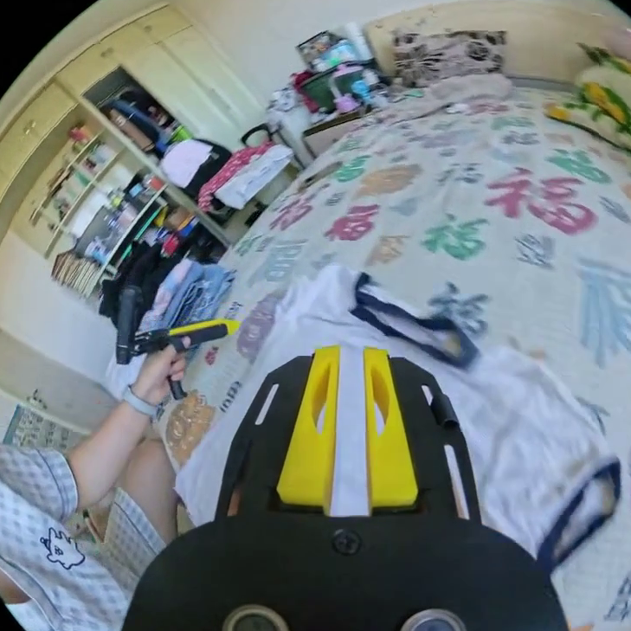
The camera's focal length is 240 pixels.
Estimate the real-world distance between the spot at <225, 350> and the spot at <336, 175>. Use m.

0.614 m.

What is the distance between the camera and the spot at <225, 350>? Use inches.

19.6 in.

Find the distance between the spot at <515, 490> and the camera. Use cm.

12.7 cm.

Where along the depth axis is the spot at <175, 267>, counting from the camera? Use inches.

21.9 in.

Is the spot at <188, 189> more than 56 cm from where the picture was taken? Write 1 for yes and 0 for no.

1

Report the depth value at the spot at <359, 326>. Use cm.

33.1 cm.

